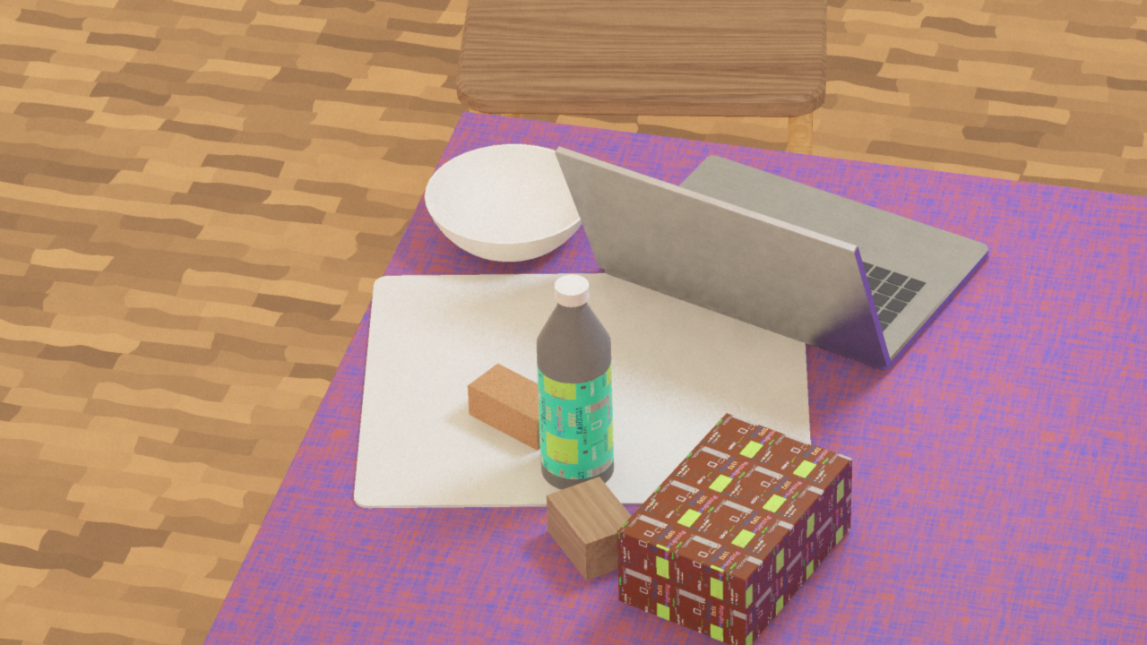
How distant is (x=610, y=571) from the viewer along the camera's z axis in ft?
11.112

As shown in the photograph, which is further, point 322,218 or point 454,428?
point 322,218

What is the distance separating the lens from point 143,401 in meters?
4.831

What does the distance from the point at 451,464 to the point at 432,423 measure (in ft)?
0.207

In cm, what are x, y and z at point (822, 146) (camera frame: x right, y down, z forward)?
(33.9, -24.0, 523.4)

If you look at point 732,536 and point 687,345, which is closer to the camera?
point 732,536

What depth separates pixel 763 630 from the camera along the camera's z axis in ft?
10.879

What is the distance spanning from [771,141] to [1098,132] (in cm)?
44.7

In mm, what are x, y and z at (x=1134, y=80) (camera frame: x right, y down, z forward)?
(780, -337, 5341)

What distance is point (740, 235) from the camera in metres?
3.516

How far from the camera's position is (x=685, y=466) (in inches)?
132.62

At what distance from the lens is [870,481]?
3.477 metres

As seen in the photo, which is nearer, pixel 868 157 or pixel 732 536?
pixel 732 536

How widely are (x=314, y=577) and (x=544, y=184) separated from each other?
1.940 feet

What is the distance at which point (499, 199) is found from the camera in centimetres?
381.9

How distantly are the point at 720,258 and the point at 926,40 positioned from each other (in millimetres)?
1921

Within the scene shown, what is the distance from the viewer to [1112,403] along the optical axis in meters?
3.556
